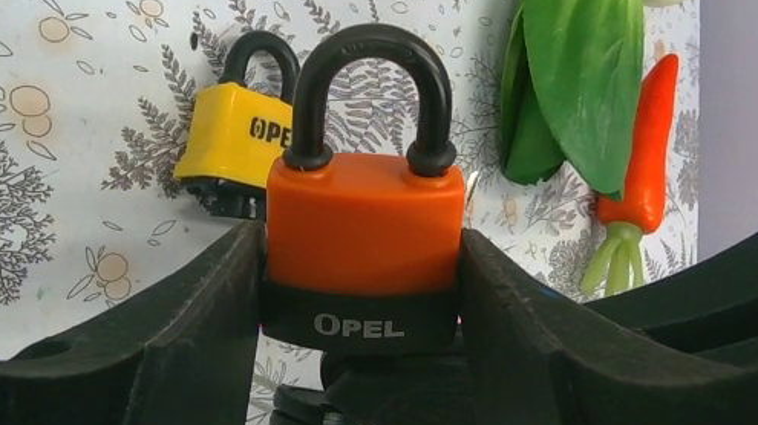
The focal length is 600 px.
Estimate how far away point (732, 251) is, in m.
0.155
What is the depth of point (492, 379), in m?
0.110
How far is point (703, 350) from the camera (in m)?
0.144
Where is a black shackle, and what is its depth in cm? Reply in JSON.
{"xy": [431, 156], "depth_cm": 12.4}
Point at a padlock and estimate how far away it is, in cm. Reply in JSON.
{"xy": [363, 225], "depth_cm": 12.4}
